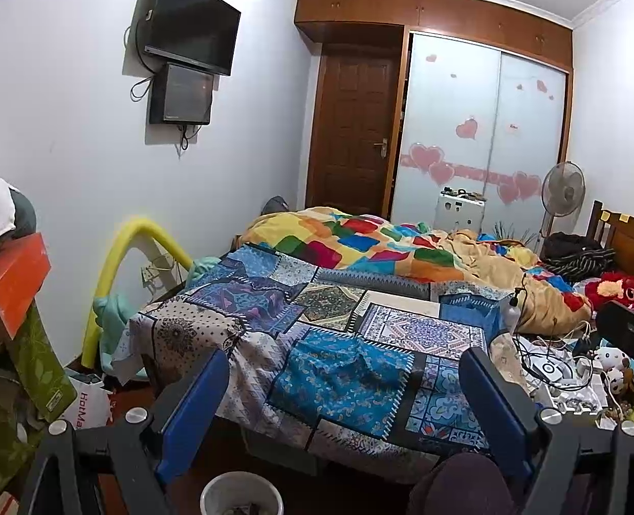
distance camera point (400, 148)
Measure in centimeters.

246.1

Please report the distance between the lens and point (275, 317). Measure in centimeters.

77.0

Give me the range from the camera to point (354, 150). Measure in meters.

3.166

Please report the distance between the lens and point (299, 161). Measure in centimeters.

334.6

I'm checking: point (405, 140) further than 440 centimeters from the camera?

no

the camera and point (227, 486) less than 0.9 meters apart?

yes

